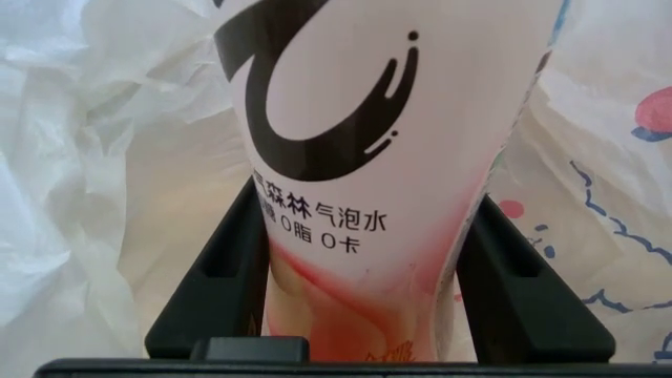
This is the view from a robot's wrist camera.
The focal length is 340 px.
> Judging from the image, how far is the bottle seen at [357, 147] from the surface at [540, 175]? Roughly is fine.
196 mm
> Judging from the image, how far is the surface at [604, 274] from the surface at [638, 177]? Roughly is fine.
54 mm
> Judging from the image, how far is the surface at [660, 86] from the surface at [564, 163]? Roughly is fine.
53 mm
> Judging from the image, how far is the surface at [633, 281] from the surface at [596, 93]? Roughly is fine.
98 mm
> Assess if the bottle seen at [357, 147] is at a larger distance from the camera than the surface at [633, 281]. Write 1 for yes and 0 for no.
0
